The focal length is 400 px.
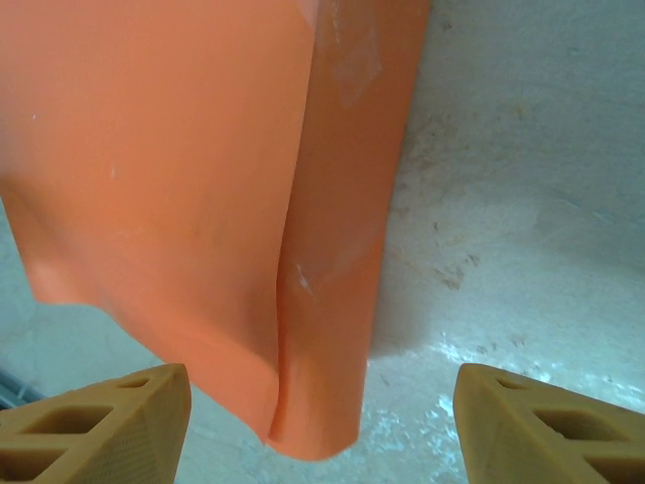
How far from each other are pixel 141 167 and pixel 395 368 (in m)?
0.12

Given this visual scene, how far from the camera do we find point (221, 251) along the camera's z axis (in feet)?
0.35

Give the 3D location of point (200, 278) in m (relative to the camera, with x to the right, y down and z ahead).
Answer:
(-0.035, 0.011, 0.114)

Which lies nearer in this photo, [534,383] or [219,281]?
[534,383]

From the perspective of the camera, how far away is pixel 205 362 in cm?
12.4

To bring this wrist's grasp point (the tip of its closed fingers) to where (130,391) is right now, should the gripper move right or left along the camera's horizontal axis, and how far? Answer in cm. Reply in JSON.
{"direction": "left", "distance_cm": 3.7}

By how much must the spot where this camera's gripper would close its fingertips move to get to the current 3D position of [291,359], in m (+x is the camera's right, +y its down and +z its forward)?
(-0.008, -0.003, 0.007)

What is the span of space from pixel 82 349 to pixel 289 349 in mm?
269

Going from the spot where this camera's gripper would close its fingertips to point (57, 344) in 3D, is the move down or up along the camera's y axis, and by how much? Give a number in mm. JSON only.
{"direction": "down", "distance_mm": 51}

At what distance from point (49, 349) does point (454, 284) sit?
13.28 inches

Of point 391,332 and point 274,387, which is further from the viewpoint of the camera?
point 391,332

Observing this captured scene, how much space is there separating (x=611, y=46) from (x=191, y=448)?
281mm

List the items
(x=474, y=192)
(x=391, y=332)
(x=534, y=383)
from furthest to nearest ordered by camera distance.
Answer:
(x=391, y=332)
(x=474, y=192)
(x=534, y=383)

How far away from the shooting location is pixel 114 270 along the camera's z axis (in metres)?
0.14

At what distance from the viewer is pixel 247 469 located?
22.3 cm

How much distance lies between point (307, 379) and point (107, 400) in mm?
48

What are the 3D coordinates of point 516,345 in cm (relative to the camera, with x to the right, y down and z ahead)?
(6.8, 3.7, 13.7)

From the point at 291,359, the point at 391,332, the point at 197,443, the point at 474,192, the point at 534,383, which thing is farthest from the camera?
the point at 197,443

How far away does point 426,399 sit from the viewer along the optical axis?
0.16 metres

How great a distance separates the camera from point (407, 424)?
0.541ft

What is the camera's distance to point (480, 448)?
0.263 feet

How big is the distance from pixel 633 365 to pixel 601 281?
1.07 inches

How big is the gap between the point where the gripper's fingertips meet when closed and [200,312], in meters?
0.04

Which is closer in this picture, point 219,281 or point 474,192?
point 219,281

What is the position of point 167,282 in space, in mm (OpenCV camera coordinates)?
(-47, 13, 123)

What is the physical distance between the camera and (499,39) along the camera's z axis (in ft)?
0.40

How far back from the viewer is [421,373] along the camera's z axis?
0.16 metres
